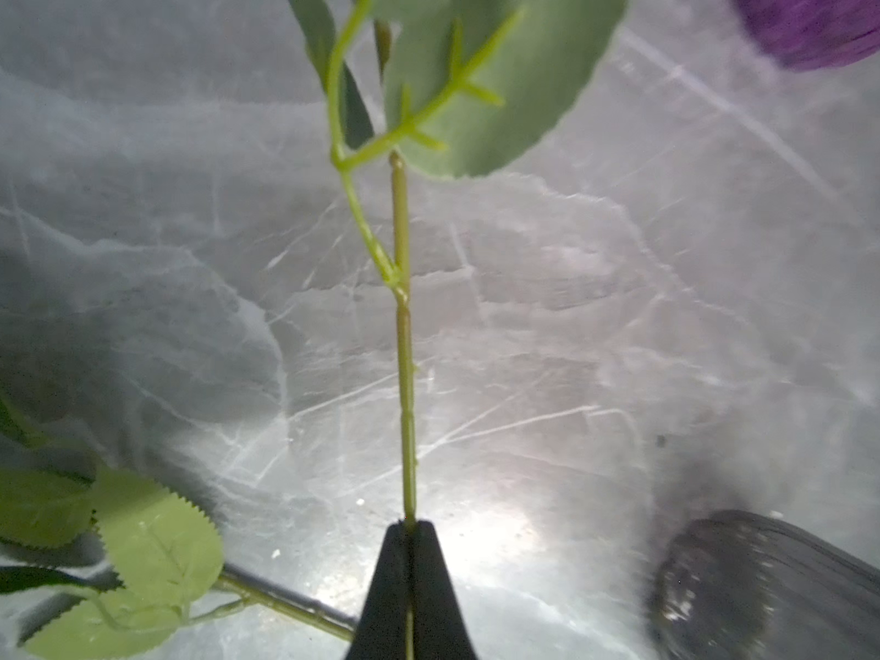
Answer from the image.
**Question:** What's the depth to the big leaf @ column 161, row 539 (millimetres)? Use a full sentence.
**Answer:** The big leaf @ column 161, row 539 lies at roughly 132 millimeters from the camera.

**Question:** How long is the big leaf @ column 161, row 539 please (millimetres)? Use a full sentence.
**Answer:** Tip to tip, the big leaf @ column 161, row 539 measures about 49 millimeters.

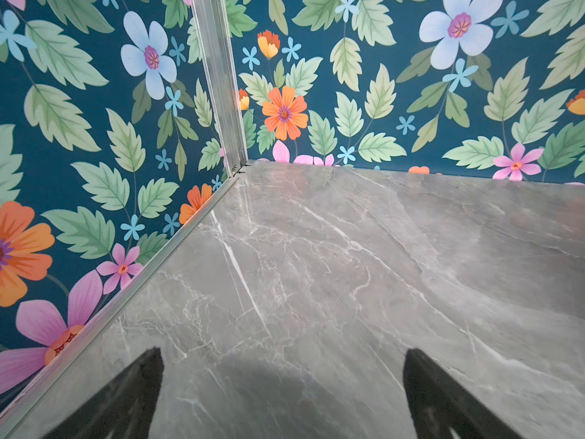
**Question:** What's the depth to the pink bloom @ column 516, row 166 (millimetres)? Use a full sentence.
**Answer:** The pink bloom @ column 516, row 166 lies at roughly 378 millimeters from the camera.

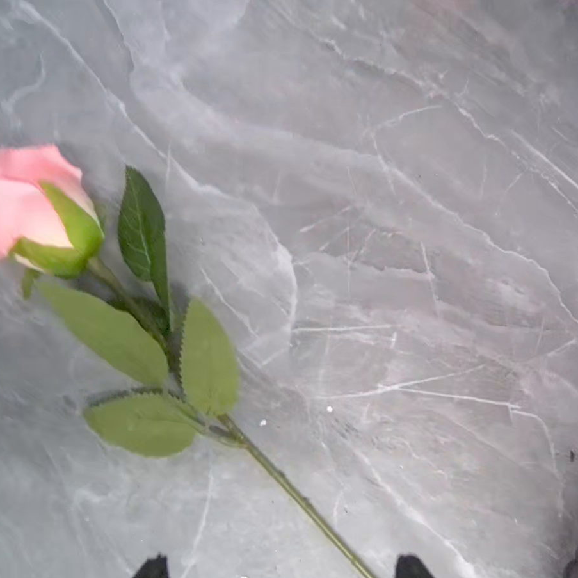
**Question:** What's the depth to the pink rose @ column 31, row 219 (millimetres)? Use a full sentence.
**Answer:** The pink rose @ column 31, row 219 lies at roughly 191 millimeters from the camera.

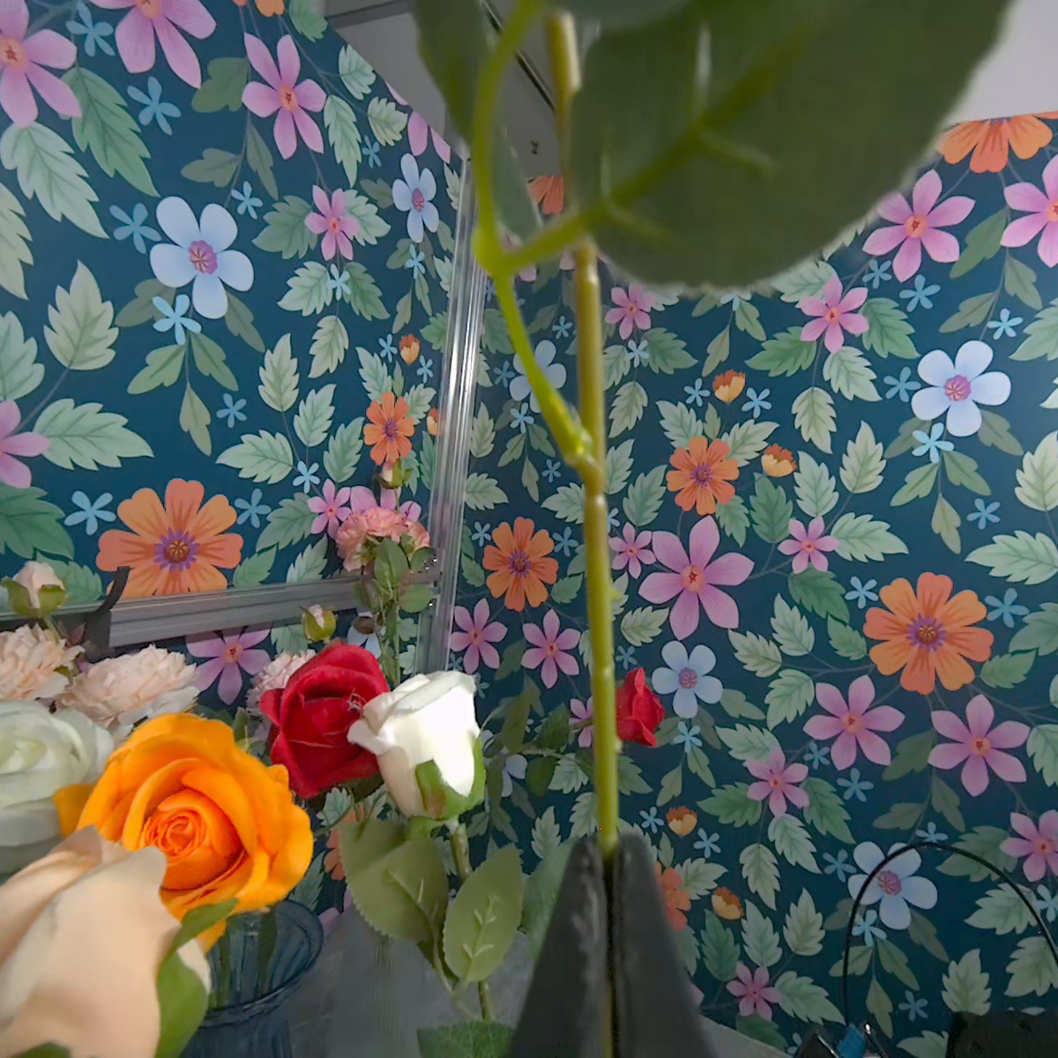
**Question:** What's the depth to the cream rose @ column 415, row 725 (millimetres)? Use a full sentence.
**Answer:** The cream rose @ column 415, row 725 lies at roughly 241 millimeters from the camera.

